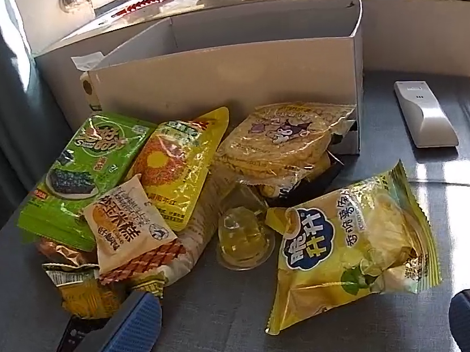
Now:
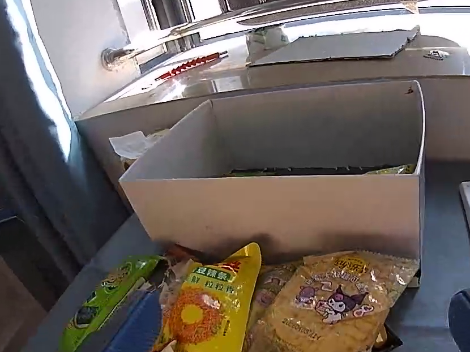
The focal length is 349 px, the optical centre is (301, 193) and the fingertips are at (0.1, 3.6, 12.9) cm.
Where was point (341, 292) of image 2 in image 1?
[289, 124]
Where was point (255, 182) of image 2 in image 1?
[212, 53]
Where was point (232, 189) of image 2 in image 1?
[192, 62]
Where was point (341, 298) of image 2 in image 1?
[289, 127]
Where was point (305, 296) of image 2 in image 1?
[256, 129]
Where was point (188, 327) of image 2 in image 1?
[151, 171]
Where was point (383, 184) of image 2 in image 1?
[323, 44]
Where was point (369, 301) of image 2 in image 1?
[313, 127]
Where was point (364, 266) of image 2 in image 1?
[309, 108]
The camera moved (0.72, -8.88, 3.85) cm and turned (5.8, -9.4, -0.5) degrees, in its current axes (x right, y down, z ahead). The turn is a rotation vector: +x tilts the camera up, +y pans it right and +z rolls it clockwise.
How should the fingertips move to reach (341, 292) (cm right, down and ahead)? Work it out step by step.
Same point in image 1: (289, 124)
Lens distortion: small
With the camera's turn undone = (289, 124) rotated by (-5.8, 9.4, 0.5) degrees = (347, 160)
Disparity in y = 160 - 292 = -132 px
Pixels from centre = 160 - 193 = -33 px
Depth = (focal length * move down - pixels from centre * move ahead) / disparity = (349 * (-8.88) - (-33) * 3.85) / (-132) = (-3099.12 - (-127.05)) / (-132) = -2972.07 / (-132) = 22.5 cm
Right of the camera ≈ 2.7 cm
Down from the camera ≈ 6.7 cm
Offset = (right, down, depth) - fingertips = (2.7, 6.7, 22.5) - (0.1, 3.6, 12.9) = (2.6, 3.1, 9.6) cm
Between the fingers? no
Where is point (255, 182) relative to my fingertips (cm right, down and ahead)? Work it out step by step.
Same point in image 1: (212, 53)
Lens distortion: too large to triangulate
Depth by eye ≈ 26.7 cm
Right of the camera = (x - centre x) * depth / focal length = (255 - 301) * 26.7 / 349 = -3.5 cm
Down from the camera = (y - centre y) * depth / focal length = (182 - 193) * 26.7 / 349 = -0.8 cm
Offset = (right, down, depth) - fingertips = (-3.5, -0.8, 26.7) - (0.1, 3.6, 12.9) = (-3.6, -4.4, 13.8) cm
Between the fingers? no
